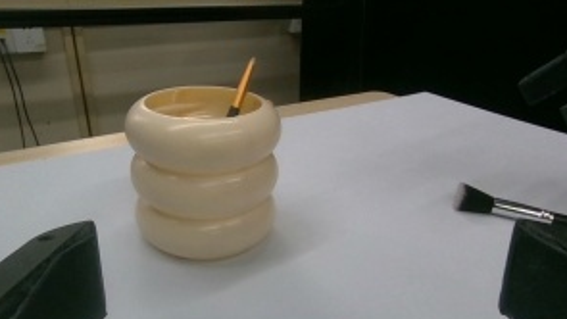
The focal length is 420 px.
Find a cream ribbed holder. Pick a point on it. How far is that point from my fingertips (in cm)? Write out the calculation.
Where the fingertips would meet: pixel (297, 231), depth: about 11.2 cm
Cream ribbed holder: pixel (204, 171), depth: about 25.1 cm
Ahead = object depth - fingertip depth = 25.1 - 11.2 = 13.9 cm
Right of the fingertips: about -4.3 cm
Down from the fingertips: about -2.8 cm
Distance = sqrt(ahead^2 + right^2 + down^2) = sqrt(13.9^2 + (-4.3)^2 + (-2.8)^2) = 14.8 cm
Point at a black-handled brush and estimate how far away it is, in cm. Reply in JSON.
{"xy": [473, 200], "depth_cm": 35.3}
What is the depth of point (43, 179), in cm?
37.9
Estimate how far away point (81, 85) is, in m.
1.42
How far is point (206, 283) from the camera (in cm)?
26.5
